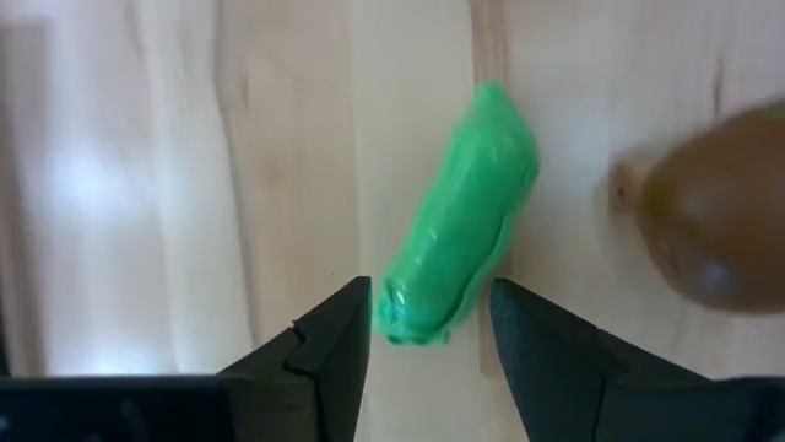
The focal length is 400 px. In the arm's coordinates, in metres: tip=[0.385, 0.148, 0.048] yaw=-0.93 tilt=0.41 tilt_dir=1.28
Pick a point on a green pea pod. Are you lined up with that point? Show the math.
Green pea pod: pixel (456, 243)
Going straight down, the gripper lands at: (435, 291)
Offset right in the picture: about 0.006 m
Offset up in the picture: about 0.014 m
Picture right, in the arm's axes = (cos(yaw), sin(yaw)) = (cos(-0.93), sin(-0.93)) = (0.598, -0.802)
Picture up, in the arm's axes = (-sin(yaw), cos(yaw)) = (0.802, 0.598)
Move = offset right * picture right + offset up * picture up = 0.006 * (0.598, -0.802) + 0.014 * (0.802, 0.598) = (0.015, 0.004) m
Goal = tip + move = (0.385, 0.148) + (0.015, 0.004) = (0.400, 0.152) m
Distance to move = sqrt(0.015^2 + 0.004^2) = 0.016 m
Lined up (within 0.02 m)? 0.016 < 0.02, so yes
